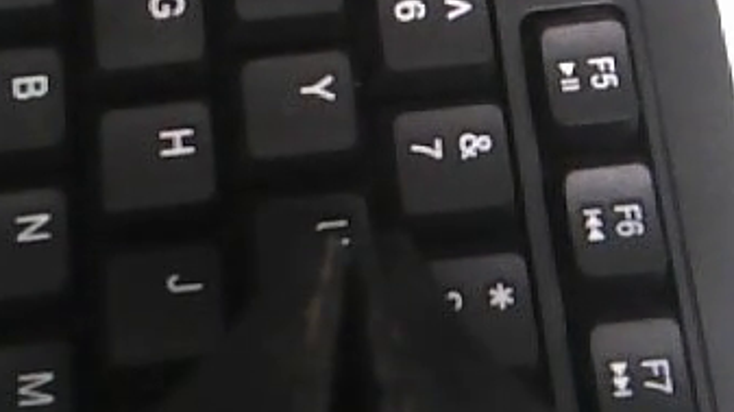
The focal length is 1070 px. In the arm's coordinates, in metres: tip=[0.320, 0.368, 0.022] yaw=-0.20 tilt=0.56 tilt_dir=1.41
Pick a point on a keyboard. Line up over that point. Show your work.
Keyboard: at (144, 3)
Spot straight below the gripper: (348, 360)
Gap right in the picture: about -0.028 m
Gap up in the picture: about 0.045 m
Picture right, in the arm's axes = (cos(yaw), sin(yaw)) = (cos(-0.20), sin(-0.20)) = (0.980, -0.199)
Picture up, in the arm's axes = (-sin(yaw), cos(yaw)) = (0.199, 0.980)
Move = gap right * picture right + gap up * picture up = -0.028 * (0.980, -0.199) + 0.045 * (0.199, 0.980) = (-0.018, 0.050) m
Goal = tip + move = (0.320, 0.368) + (-0.018, 0.050) = (0.302, 0.418) m
Length of the move = sqrt((-0.018)^2 + 0.050^2) = 0.053 m
Lined up already (within 0.02 m)? 0.053 >= 0.02, so no
